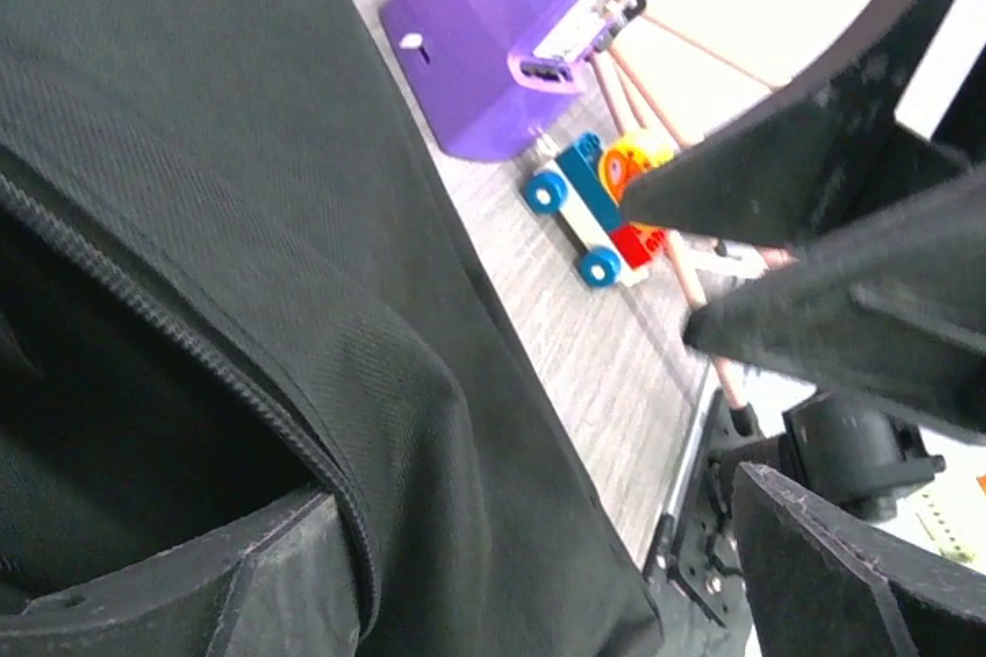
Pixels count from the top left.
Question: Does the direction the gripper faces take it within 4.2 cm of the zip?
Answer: No.

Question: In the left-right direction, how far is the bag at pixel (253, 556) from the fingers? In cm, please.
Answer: For the bag: 3.8 cm to the left.

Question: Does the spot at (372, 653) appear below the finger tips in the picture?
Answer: Yes.

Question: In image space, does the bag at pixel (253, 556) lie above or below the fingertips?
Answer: In the image, the bag at pixel (253, 556) is below the fingertips.

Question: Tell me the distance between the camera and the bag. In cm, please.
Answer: Looks like 9.1 cm.

